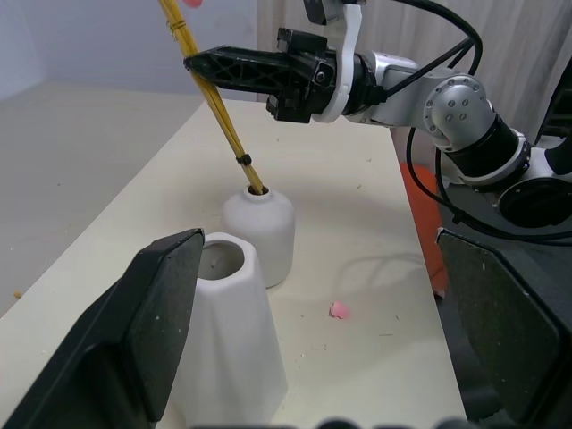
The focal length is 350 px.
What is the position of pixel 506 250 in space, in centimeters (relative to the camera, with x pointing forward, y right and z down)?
(7.9, 5.0, 0.8)

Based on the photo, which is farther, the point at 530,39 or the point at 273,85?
the point at 530,39

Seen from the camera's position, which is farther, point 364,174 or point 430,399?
point 364,174

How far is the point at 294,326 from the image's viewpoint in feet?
0.911

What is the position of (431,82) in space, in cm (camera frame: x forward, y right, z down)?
(27.8, 11.6, -10.7)

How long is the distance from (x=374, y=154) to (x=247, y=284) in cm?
39.9

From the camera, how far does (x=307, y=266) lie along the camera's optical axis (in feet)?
1.085

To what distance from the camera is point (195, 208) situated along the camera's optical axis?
0.399m

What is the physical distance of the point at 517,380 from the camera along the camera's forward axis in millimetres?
69

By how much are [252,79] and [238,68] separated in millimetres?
13

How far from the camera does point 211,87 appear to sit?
0.818 ft

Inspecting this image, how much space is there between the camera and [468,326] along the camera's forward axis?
0.285 ft

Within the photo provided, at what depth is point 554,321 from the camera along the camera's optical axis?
0.199 ft

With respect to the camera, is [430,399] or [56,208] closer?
[430,399]

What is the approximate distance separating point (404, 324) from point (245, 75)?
22.6cm

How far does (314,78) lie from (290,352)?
19.9 cm

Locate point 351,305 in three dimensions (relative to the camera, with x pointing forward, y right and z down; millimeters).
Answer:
(296, 55, 75)

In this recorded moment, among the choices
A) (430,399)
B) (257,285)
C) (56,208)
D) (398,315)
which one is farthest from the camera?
(56,208)

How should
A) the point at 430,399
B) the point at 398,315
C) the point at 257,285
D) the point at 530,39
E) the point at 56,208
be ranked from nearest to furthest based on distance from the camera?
the point at 257,285
the point at 430,399
the point at 398,315
the point at 56,208
the point at 530,39

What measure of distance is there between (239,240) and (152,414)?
12.5cm

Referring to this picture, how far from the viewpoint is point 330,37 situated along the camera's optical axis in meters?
0.258

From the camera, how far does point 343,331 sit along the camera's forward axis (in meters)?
0.275

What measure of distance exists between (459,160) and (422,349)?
0.166 metres
